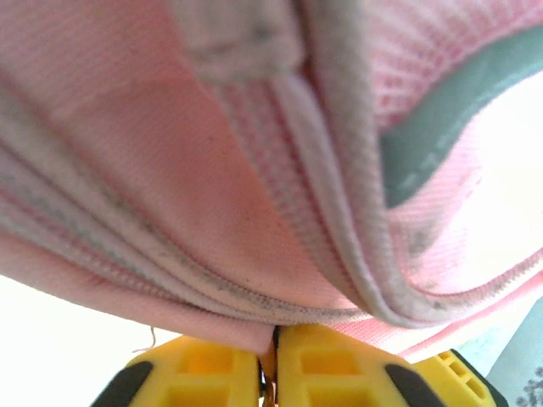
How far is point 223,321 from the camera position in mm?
69

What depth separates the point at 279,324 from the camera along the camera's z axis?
77mm

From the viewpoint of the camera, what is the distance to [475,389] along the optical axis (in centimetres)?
18.4

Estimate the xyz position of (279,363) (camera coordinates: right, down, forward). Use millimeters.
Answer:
(3, 31, 65)

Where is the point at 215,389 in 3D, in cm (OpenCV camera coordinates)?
(-0.9, 3.3, 5.9)

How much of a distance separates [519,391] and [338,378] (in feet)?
2.32

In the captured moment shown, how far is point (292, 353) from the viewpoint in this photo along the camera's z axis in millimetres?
68

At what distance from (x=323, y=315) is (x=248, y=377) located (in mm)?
26

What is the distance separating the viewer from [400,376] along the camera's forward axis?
0.197 feet

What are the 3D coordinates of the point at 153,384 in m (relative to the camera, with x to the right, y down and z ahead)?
(-0.020, 0.031, 0.058)

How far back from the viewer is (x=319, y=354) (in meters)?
0.07

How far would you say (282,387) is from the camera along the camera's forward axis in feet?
0.19

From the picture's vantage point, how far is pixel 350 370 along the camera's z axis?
0.220 ft

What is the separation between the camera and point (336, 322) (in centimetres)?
8.1
